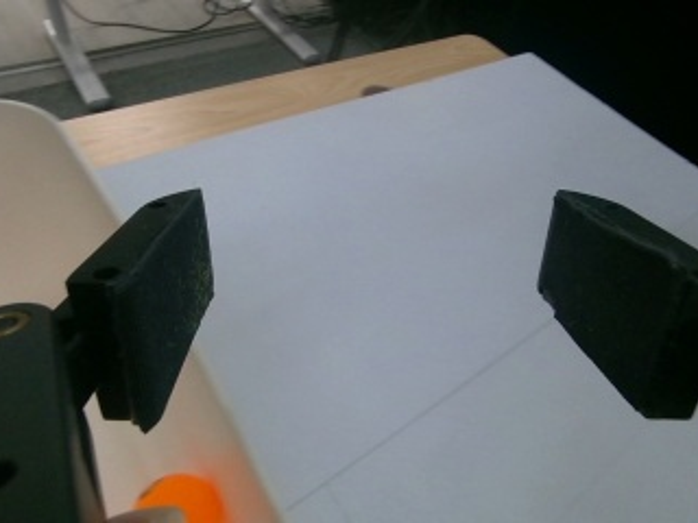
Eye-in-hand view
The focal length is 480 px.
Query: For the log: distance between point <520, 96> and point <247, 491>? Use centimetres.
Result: 56.4 centimetres
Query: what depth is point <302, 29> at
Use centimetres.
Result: 201.2 centimetres
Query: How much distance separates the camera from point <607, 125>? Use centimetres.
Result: 57.3 centimetres
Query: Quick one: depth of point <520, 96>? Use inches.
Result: 22.7 inches
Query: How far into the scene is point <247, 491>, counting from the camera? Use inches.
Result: 5.6 inches
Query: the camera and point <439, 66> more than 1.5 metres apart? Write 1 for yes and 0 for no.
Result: 0
